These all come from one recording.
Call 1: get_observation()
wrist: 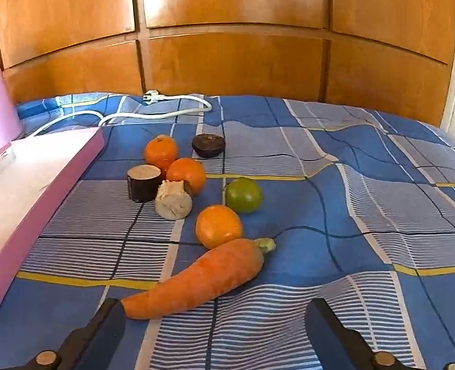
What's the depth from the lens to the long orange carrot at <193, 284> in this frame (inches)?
approximately 6.3 in
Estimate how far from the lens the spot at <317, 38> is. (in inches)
approximately 20.4 in
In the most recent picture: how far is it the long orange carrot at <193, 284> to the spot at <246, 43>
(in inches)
approximately 20.2 in
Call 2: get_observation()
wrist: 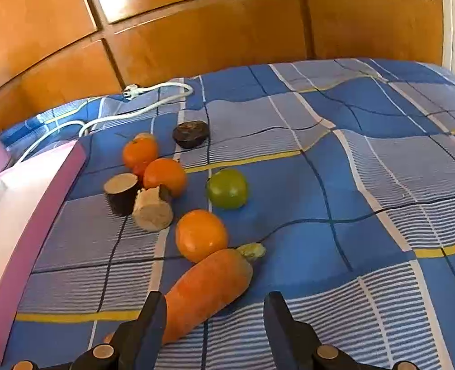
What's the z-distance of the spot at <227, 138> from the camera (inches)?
approximately 12.6 in
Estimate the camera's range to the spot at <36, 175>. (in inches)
approximately 13.9 in
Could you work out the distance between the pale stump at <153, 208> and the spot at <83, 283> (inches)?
approximately 3.2 in
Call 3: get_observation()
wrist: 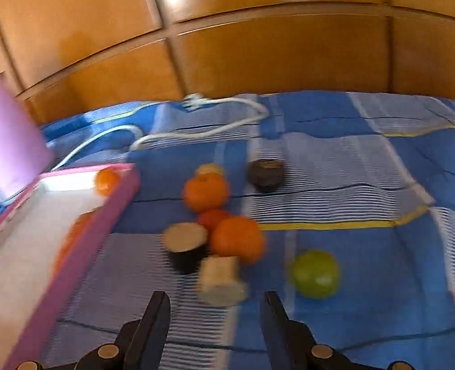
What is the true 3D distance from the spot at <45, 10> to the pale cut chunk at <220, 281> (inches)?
approximately 23.8 in
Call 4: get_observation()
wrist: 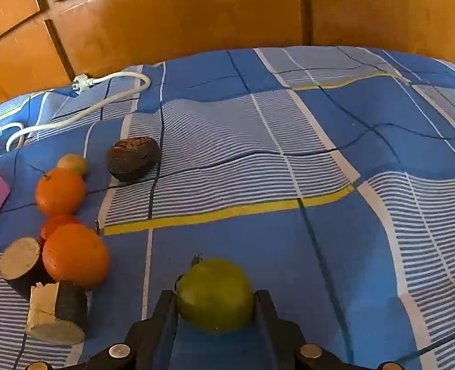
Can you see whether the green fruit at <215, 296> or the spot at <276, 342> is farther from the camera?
the green fruit at <215, 296>
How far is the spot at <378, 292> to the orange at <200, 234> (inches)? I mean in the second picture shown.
approximately 4.5 in
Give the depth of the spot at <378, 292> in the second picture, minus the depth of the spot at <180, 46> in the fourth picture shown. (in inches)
-10.4 in
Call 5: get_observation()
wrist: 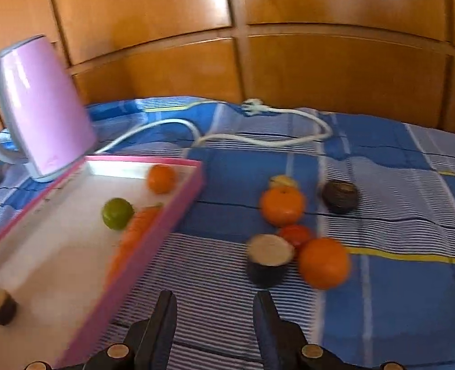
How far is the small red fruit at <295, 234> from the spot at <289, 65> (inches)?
approximately 13.7 in
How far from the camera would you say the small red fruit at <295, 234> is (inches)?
approximately 8.5 in
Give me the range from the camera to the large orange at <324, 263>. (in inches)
approximately 7.0 in
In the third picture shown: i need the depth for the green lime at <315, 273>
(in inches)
approximately 6.4 in
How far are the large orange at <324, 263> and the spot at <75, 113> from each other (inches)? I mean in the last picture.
approximately 16.6 in
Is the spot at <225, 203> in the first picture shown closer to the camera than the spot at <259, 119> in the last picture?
yes
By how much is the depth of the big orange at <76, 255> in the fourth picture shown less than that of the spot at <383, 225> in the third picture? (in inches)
3.5 in
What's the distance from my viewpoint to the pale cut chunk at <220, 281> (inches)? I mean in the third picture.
approximately 6.6 in
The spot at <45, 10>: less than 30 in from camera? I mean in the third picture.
yes
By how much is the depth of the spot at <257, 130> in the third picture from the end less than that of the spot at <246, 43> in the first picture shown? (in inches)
6.1 in
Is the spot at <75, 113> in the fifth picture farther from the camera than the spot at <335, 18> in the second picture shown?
no
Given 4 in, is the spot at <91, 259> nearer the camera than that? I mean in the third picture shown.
no
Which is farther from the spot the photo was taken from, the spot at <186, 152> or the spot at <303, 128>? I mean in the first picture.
the spot at <303, 128>
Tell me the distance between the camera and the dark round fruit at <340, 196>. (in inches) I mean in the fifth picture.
approximately 10.1 in
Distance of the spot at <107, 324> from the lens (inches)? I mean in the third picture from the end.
approximately 7.0 in
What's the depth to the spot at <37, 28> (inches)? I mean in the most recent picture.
approximately 18.6 in
